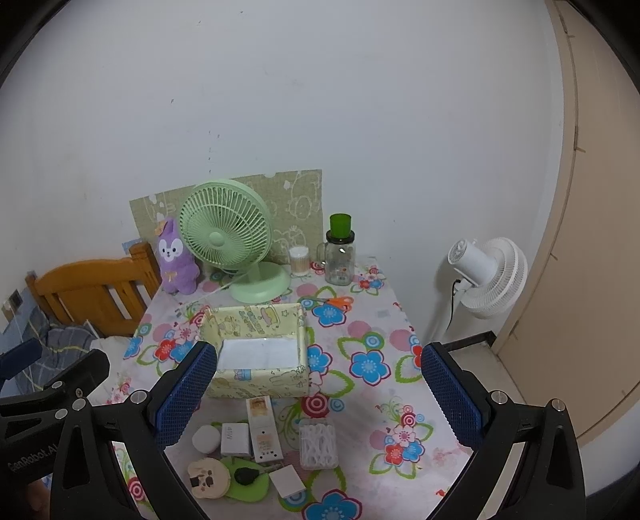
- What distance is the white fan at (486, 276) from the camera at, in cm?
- 65.2 cm.
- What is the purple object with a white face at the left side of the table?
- It is a purple toy animal figure.
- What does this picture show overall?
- A gripper's view of a table with a flowery cloth, holding a green fan, an open box, a bottle and small items, with a white fan standing by the wall and a wooden chair or bed frame behind.
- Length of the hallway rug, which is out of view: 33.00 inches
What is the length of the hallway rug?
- The hallway rug is 33.00 inches long.
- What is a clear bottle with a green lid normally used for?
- Holding drinks
